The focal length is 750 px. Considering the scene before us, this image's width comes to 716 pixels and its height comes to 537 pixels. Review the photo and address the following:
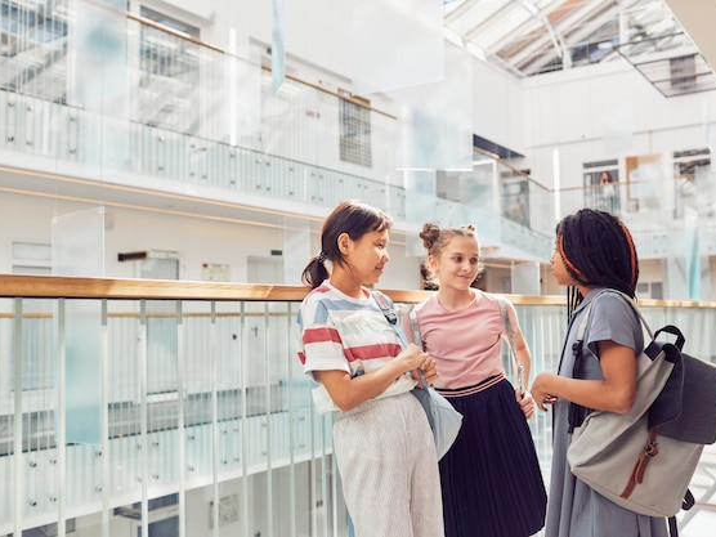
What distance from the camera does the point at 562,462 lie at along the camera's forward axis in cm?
183

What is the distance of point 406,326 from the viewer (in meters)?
2.34

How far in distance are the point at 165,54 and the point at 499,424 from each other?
8.74 m

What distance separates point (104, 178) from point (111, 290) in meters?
7.88

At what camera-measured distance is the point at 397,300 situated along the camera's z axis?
256cm

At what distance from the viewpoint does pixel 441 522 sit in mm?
1771

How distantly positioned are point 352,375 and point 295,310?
644 mm

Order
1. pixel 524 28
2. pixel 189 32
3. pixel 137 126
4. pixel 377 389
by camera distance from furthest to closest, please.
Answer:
pixel 524 28, pixel 189 32, pixel 137 126, pixel 377 389

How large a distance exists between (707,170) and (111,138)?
15.2 meters

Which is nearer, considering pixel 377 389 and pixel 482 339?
pixel 377 389

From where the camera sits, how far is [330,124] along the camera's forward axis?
40.2 ft

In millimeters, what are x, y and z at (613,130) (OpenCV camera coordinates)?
(4473, -2411, 13021)

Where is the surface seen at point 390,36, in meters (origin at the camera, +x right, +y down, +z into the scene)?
(0.15, -1.03, 3.33)

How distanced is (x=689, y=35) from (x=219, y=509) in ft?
13.7

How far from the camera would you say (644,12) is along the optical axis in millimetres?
13124

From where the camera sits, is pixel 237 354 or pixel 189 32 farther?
pixel 189 32

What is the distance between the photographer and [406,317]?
2.36 metres

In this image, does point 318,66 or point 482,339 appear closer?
point 482,339

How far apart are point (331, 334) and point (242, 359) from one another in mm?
524

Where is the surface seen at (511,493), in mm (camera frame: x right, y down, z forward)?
(463, 678, 2247)

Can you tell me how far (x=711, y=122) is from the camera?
18.5m

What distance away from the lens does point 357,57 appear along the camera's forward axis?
11.3 feet

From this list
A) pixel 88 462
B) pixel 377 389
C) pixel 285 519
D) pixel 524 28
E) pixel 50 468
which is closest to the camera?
pixel 377 389
